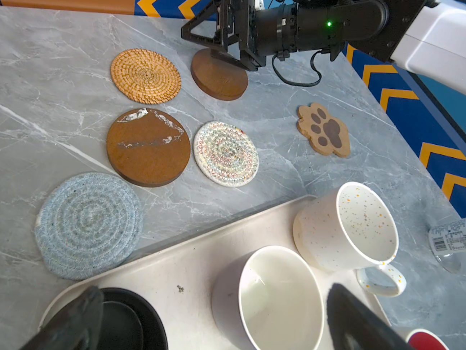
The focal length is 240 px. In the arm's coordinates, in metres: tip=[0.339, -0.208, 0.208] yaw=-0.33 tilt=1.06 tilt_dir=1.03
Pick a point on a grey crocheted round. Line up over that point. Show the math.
Grey crocheted round: at (88, 225)
Going straight down, the gripper lands at: (146, 314)
Offset right in the picture ≈ -0.073 m
Offset up in the picture ≈ 0.077 m
Picture right, in the arm's axes = (cos(yaw), sin(yaw)) = (cos(-0.33), sin(-0.33)) = (0.946, -0.324)
Picture up, in the arm's axes = (-sin(yaw), cos(yaw)) = (0.324, 0.946)
Move = offset right × picture right + offset up × picture up = -0.073 × (0.946, -0.324) + 0.077 × (0.324, 0.946) = (-0.044, 0.096) m
New position = tip + move = (0.339, -0.208) + (-0.044, 0.096) = (0.295, -0.112) m
Distance to move = √((-0.044)² + 0.096²) = 0.106 m
Lined up before the move (within 0.02 m)? 0.106 ≥ 0.02, so no
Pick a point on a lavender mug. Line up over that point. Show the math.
Lavender mug: at (279, 304)
Going straight down, the gripper lands at: (146, 314)
Offset right in the picture ≈ 0.140 m
Offset up in the picture ≈ 0.008 m
Picture right, in the arm's axes = (cos(yaw), sin(yaw)) = (cos(-0.33), sin(-0.33)) = (0.946, -0.324)
Picture up, in the arm's axes = (-sin(yaw), cos(yaw)) = (0.324, 0.946)
Move = offset right × picture right + offset up × picture up = 0.140 × (0.946, -0.324) + 0.008 × (0.324, 0.946) = (0.135, -0.038) m
New position = tip + move = (0.339, -0.208) + (0.135, -0.038) = (0.474, -0.246) m
Distance to move = √(0.135² + (-0.038)²) = 0.140 m
Lined up before the move (within 0.02 m)? 0.140 ≥ 0.02, so no
